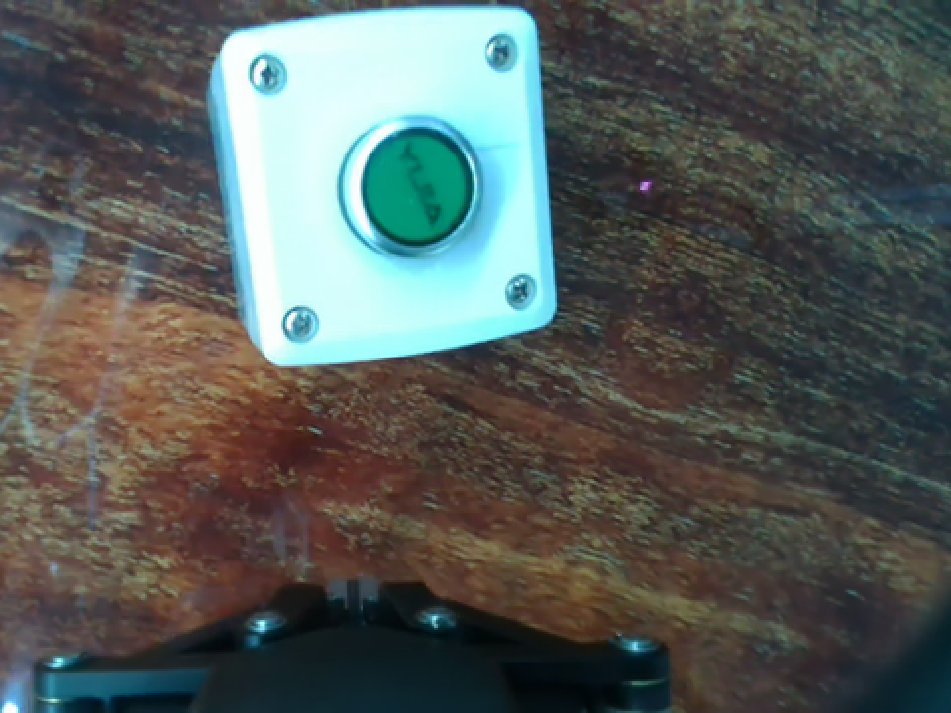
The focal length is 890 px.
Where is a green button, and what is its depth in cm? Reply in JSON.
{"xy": [417, 175], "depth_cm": 18.4}
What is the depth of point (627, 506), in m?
0.30
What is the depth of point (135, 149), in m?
0.25
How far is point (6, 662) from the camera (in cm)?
26.5
